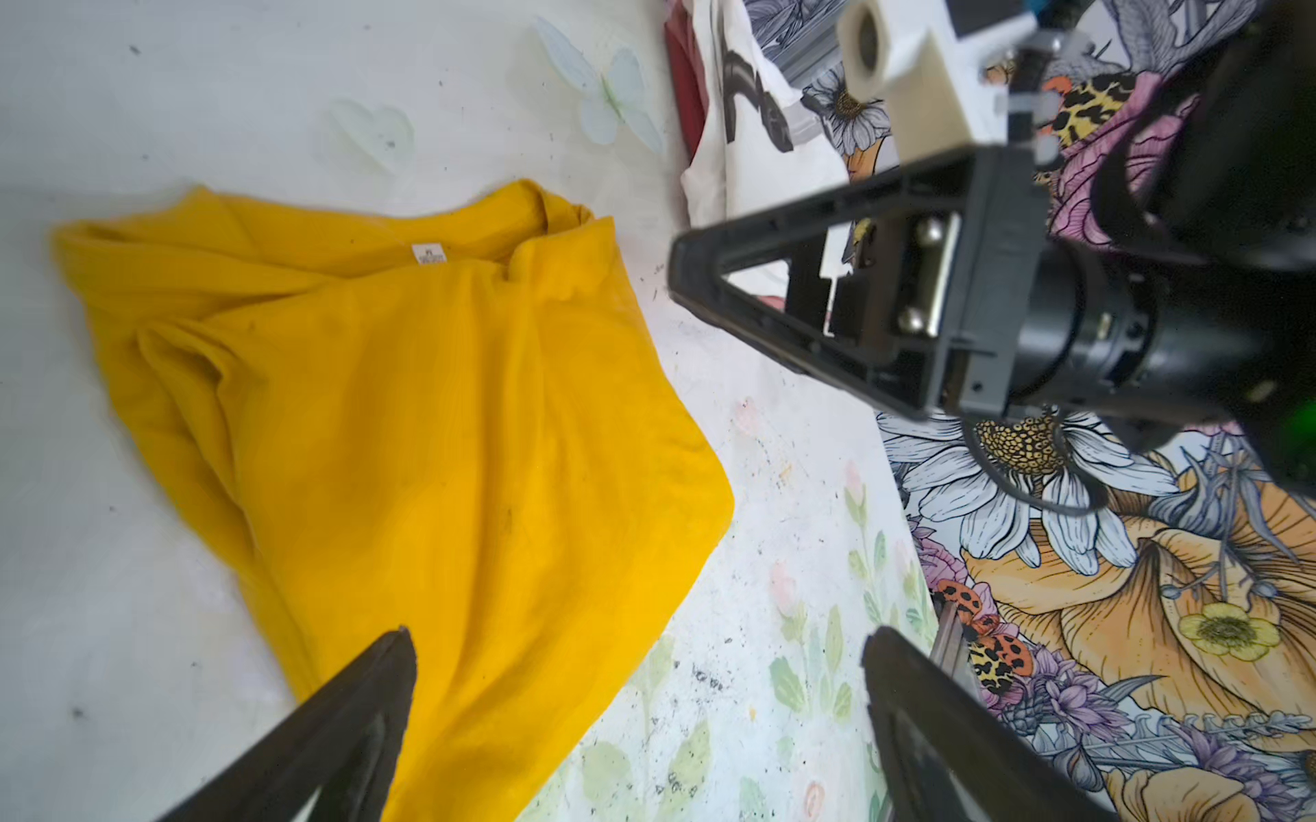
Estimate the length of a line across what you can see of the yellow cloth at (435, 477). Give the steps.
Physical span ~ 22.8 cm
Edges: (317, 212), (561, 759)
Span in the image = sqrt((561 - 317)**2 + (759 - 212)**2) = 599 px
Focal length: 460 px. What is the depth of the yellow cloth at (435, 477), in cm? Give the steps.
Depth = focal length * physical span / span in the image = 460 * 22.8 / 599 = 17.5 cm
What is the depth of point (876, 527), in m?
0.517
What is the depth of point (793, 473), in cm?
41.3
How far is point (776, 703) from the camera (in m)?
0.329
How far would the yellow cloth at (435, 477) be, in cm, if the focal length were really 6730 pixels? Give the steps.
Depth = focal length * physical span / span in the image = 6730 * 22.8 / 599 = 256.2 cm
